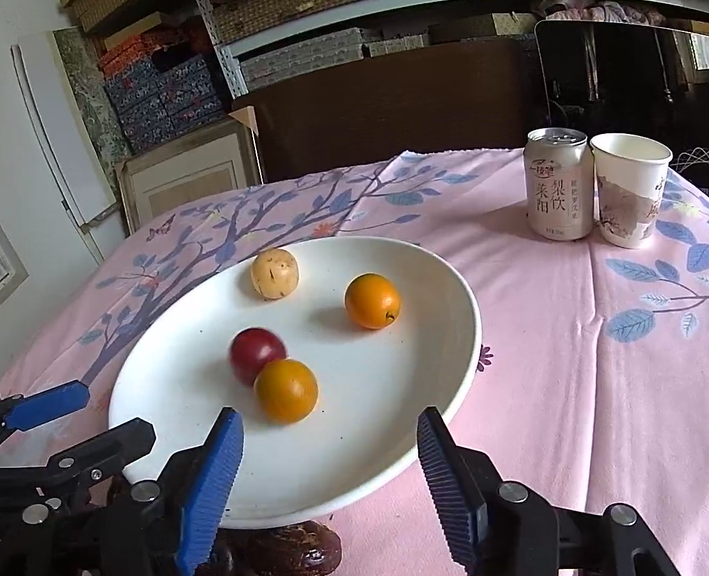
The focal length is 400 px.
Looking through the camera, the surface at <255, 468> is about 20.1 cm away.
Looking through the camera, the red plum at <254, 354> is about 24.0 cm away.
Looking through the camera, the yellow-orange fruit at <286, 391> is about 21.2 cm away.
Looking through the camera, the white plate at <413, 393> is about 22.0 cm away.
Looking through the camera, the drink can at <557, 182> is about 28.7 cm away.
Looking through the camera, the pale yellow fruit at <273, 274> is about 32.1 cm away.
